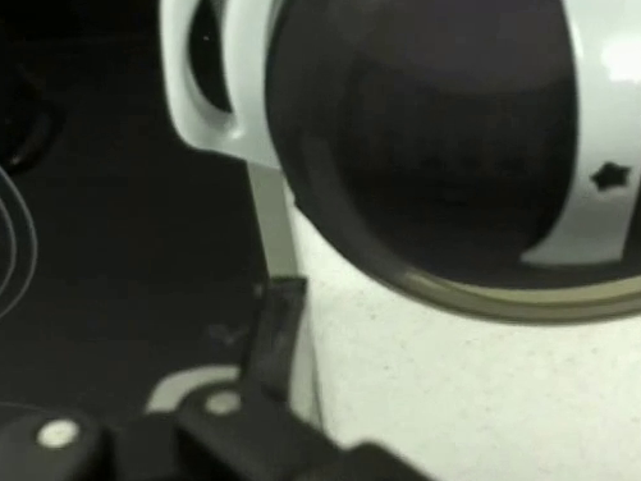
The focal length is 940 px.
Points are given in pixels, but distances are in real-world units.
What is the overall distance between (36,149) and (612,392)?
0.261 m

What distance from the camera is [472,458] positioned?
445mm

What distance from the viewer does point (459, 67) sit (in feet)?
0.495

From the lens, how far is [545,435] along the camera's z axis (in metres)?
0.430

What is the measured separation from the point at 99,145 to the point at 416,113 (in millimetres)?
144

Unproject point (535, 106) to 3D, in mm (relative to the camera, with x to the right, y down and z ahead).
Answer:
(36, -22, 154)

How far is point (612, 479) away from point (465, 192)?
0.342 metres

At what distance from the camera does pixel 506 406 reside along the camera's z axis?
1.344ft

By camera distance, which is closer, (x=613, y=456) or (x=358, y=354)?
(x=358, y=354)

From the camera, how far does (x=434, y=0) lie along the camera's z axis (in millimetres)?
143

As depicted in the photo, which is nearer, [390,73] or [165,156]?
[390,73]

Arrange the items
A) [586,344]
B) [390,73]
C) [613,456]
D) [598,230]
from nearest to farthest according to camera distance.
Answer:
1. [390,73]
2. [598,230]
3. [586,344]
4. [613,456]

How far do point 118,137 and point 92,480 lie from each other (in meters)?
0.183

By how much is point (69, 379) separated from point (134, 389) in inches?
0.99

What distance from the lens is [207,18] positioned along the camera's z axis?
167mm

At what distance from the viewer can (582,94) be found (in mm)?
150

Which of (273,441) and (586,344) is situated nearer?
(273,441)

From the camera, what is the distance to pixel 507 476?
460 millimetres

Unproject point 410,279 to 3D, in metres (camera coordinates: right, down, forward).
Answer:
(0.018, 0.008, 0.192)

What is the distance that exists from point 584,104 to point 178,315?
0.219 meters

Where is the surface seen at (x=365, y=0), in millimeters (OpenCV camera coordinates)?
(7, -38, 145)

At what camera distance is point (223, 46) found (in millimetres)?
169

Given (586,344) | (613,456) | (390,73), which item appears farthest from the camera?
(613,456)
